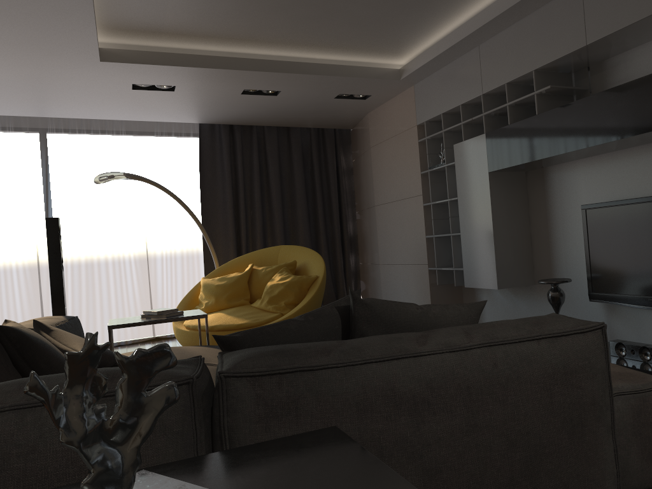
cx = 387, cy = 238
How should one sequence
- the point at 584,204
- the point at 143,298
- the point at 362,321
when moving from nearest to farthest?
1. the point at 362,321
2. the point at 584,204
3. the point at 143,298

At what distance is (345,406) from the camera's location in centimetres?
132

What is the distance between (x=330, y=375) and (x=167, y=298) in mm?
5967

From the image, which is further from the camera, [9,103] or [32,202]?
[32,202]

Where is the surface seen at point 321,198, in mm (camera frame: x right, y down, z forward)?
(-864, -526, 7369)

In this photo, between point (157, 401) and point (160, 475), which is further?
point (160, 475)

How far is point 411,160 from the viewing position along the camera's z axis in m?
5.75

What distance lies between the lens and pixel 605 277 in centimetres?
386

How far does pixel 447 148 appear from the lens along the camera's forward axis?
5.17 meters

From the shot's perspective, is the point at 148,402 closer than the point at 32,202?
Yes

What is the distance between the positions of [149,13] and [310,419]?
12.0 ft

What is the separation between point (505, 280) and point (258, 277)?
2298mm

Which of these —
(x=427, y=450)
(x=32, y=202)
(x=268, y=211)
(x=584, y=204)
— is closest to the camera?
(x=427, y=450)

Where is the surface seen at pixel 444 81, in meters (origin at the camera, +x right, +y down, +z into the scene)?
(0.52, -1.43, 5.09)

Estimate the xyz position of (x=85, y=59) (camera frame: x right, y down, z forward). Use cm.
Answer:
(-228, -135, 423)

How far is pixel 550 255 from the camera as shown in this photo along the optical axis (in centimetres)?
454

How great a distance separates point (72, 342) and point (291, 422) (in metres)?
1.59

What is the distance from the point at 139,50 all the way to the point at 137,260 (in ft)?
9.63

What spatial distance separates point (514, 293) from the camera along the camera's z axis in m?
4.99

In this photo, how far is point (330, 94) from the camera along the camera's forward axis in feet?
18.7

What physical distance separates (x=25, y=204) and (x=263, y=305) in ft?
10.5

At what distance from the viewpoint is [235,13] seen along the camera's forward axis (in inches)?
160

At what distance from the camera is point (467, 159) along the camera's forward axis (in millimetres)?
4833
